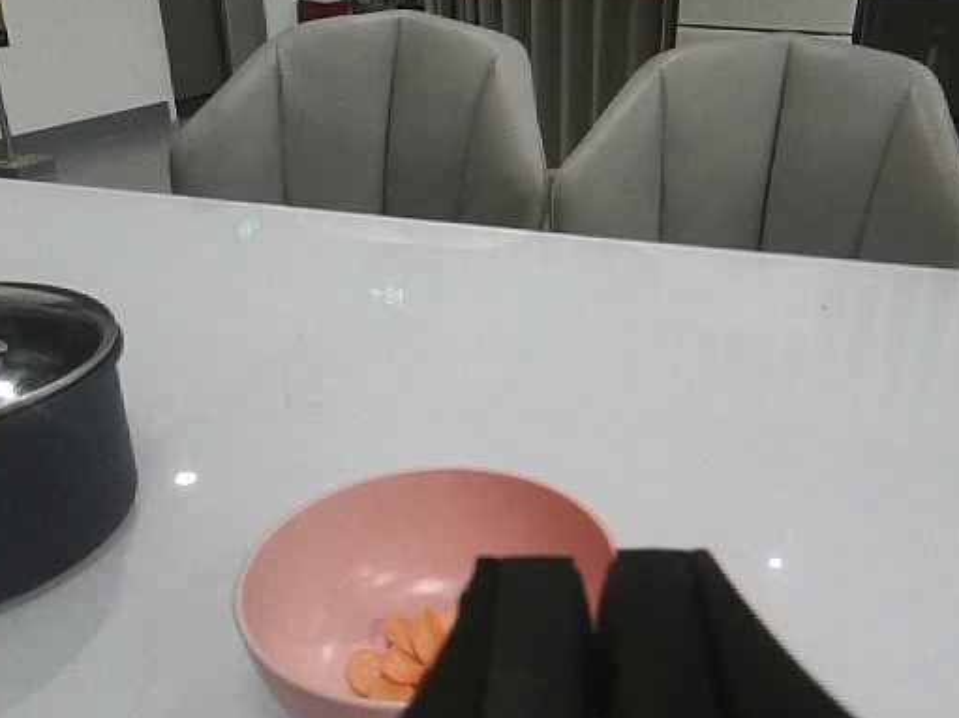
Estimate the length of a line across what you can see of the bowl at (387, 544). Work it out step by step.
Real size ≈ 13.2 cm
Edges: (264, 680), (549, 486)
Size in pixels = √((549 - 264)² + (680 - 486)²) = 345 px
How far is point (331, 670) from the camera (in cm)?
35.2
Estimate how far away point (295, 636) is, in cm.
35.6
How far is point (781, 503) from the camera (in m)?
0.481
